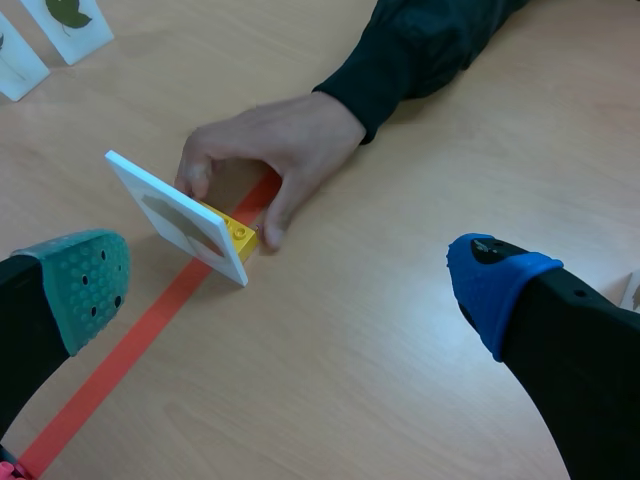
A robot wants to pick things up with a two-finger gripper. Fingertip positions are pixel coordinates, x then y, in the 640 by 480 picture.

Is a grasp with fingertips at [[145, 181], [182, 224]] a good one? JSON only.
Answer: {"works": false, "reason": "too_narrow"}

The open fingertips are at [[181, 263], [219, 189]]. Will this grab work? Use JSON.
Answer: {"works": true}

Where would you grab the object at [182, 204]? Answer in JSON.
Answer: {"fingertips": [[142, 233], [195, 180]]}

